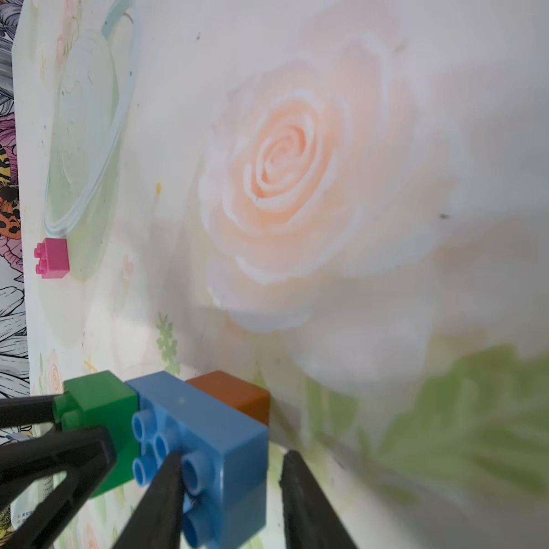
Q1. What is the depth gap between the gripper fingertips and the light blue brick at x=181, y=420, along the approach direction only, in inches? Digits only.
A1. 0.3

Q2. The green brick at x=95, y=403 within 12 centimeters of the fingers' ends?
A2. Yes

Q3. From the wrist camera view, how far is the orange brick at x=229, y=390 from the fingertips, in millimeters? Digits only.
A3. 32

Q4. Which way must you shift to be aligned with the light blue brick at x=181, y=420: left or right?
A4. left

